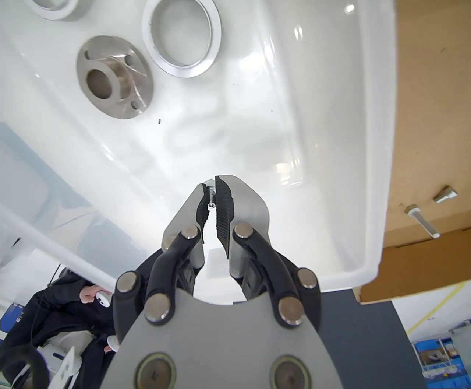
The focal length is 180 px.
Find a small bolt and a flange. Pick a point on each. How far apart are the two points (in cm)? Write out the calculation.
Small bolt: at (211, 195), depth ≈ 12.5 cm
Flange: at (113, 76), depth ≈ 11.1 cm
Gap in the image plane ≈ 9.8 cm
Depth gap = 12.5 − 11.1 = 1.4 cm
Straight-line distance = √(gap in the image plane² + depth gap²) = √(9.8² + 1.4²) = 9.9 cm
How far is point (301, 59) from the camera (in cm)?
11.2
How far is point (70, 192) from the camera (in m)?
0.22
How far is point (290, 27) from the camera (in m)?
0.10
